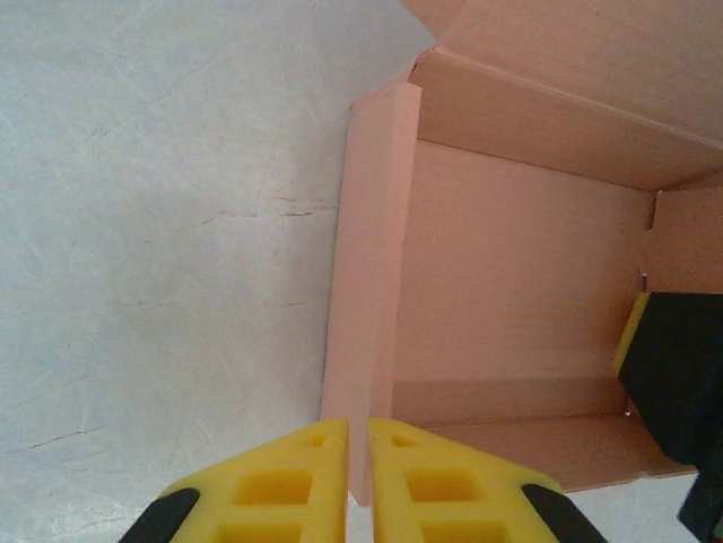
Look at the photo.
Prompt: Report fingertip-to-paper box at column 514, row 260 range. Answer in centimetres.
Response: My estimate: 9.1 cm.

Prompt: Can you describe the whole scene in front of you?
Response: An open, empty-looking brown cardboard box sits on a pale grey surface marked with scratches and small cracks. Two yellow gripper fingers point in from the bottom edge, close together. On the right, a black object with a yellow edge covers part of the box.

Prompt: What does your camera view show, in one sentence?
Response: It shows a brown cardboard box lying open on a worn, light grey surface, with yellow gripper fingers at the bottom and a black and yellow object at the right.

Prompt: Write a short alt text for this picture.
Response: Open cardboard box on a scuffed grey surface, seen from above yellow gripper fingers.

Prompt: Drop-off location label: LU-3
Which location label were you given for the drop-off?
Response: LU-3

